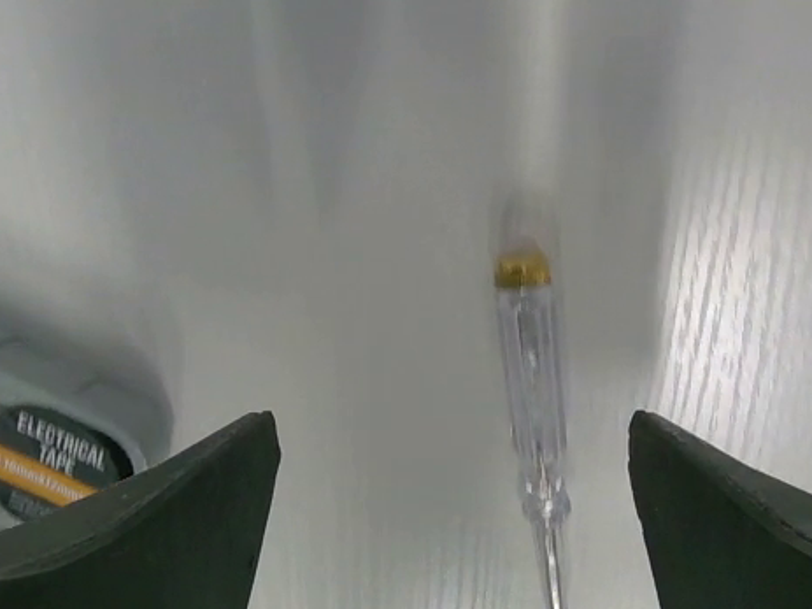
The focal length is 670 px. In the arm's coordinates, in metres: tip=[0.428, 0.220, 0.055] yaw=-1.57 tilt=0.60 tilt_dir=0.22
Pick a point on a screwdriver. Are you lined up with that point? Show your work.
Screwdriver: pixel (528, 390)
Where the gripper would land, going straight down: (464, 369)
Error right in the image ≈ 0.018 m
Error up in the image ≈ -0.006 m
Image right, in the arm's axes = (cos(yaw), sin(yaw)) = (cos(-1.57), sin(-1.57)) = (0.001, -1.000)
Image up, in the arm's axes = (-sin(yaw), cos(yaw)) = (1.000, 0.001)
Move = error right · image right + error up · image up = 0.018 · (0.001, -1.000) + (-0.006) · (1.000, 0.001) = (-0.006, -0.018) m
Goal = tip + move = (0.428, 0.220) + (-0.006, -0.018) = (0.422, 0.202) m
Distance to move = √((-0.006)² + (-0.018)²) = 0.019 m
Lined up (within 0.02 m)? 0.019 < 0.02, so yes
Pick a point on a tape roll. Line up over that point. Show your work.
Tape roll: pixel (48, 455)
Where the gripper would land, going straight down: (464, 369)
Error right in the image ≈ -0.119 m
Error up in the image ≈ -0.024 m
Image right, in the arm's axes = (cos(yaw), sin(yaw)) = (cos(-1.57), sin(-1.57)) = (0.001, -1.000)
Image up, in the arm's axes = (-sin(yaw), cos(yaw)) = (1.000, 0.001)
Move = error right · image right + error up · image up = -0.119 · (0.001, -1.000) + (-0.024) · (1.000, 0.001) = (-0.024, 0.119) m
Goal = tip + move = (0.428, 0.220) + (-0.024, 0.119) = (0.404, 0.339) m
Distance to move = √((-0.024)² + 0.119²) = 0.121 m
Already lined up (within 0.02 m)? 0.121 ≥ 0.02, so no
